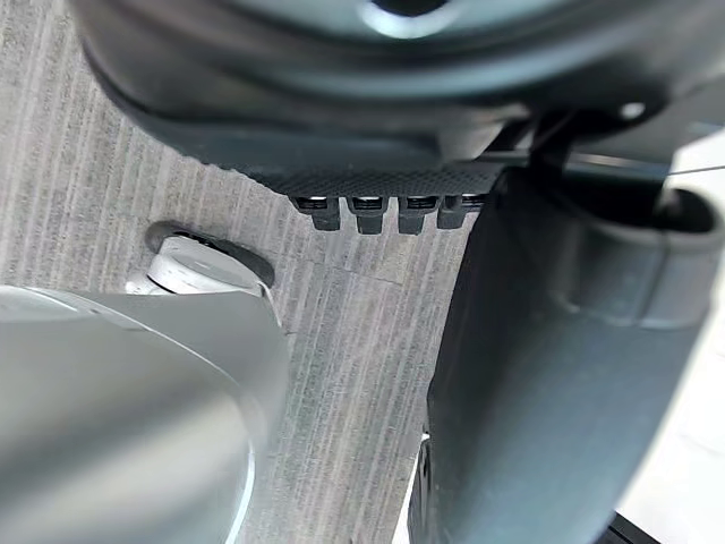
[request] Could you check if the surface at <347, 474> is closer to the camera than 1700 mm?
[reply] Yes.
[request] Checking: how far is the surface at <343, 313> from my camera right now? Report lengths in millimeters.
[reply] 655 mm.
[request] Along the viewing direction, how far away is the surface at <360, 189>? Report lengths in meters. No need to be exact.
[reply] 0.08 m.
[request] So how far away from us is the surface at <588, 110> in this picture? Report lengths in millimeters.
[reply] 46 mm.
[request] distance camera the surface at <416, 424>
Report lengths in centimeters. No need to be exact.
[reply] 77 cm.
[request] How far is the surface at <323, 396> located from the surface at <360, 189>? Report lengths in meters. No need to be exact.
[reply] 0.64 m.
